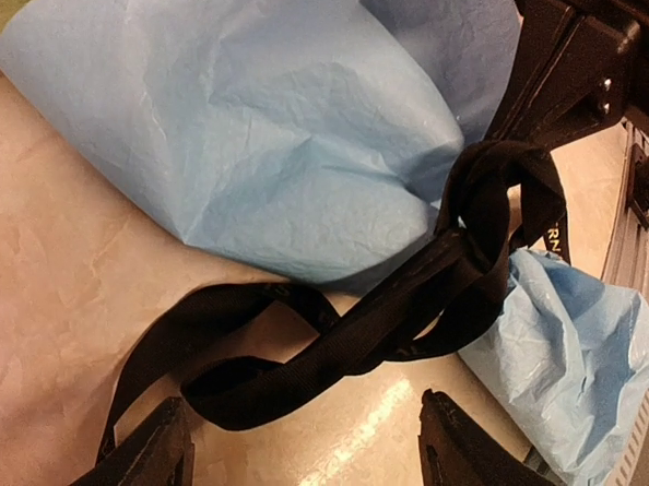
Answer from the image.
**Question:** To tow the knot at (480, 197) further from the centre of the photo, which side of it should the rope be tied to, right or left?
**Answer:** right

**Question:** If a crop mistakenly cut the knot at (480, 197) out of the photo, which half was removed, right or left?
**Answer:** right

